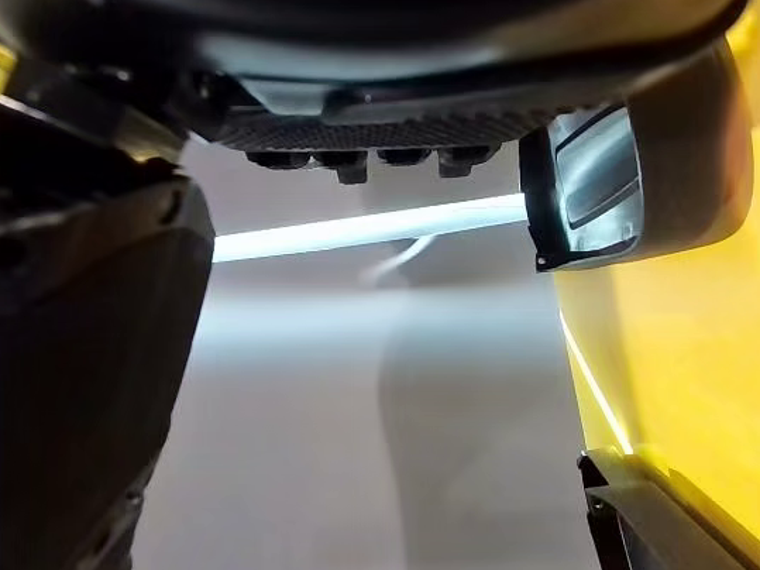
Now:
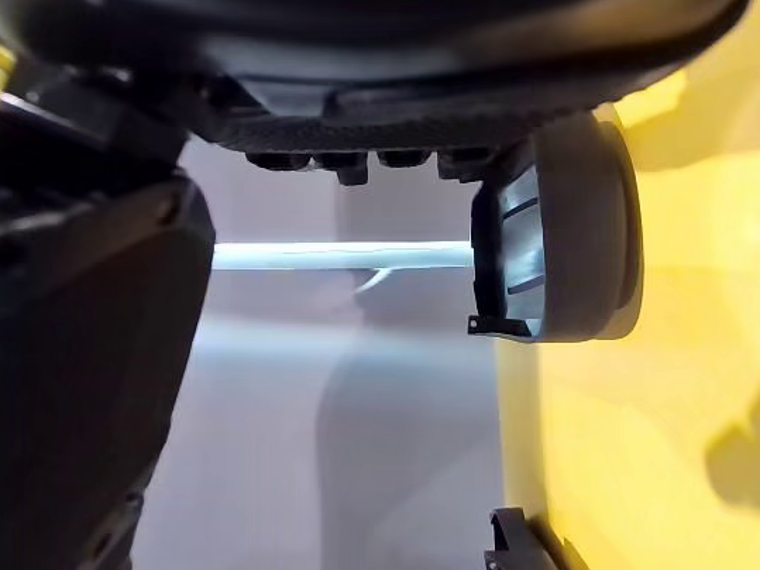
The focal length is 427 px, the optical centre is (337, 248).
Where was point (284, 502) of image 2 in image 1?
[355, 471]
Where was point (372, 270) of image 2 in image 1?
[412, 238]
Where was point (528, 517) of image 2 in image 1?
[621, 454]
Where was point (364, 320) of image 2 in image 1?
[413, 286]
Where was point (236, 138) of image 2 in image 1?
on the gripper
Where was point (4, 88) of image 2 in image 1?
on the gripper
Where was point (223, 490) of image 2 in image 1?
[295, 463]
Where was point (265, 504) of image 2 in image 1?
[337, 473]
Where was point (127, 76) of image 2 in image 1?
on the gripper
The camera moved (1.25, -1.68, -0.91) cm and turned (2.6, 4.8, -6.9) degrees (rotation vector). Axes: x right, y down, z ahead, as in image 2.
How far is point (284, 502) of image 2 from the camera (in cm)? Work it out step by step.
Same point in image 1: (355, 471)
Lens distortion: small
Without the rotation = (355, 471) rotated by (-2.6, -4.8, 6.9) degrees = (290, 495)
Parallax in y = 495 - 502 = -7 px, too small to triangulate
Depth by eye ≈ 72.3 cm
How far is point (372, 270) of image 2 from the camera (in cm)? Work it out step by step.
Same point in image 1: (412, 238)
Lens distortion: small
Without the rotation = (412, 238) rotated by (-2.6, -4.8, 6.9) degrees = (375, 264)
Parallax in y = 264 - 270 = -6 px, too small to triangulate
Depth by eye ≈ 78.5 cm
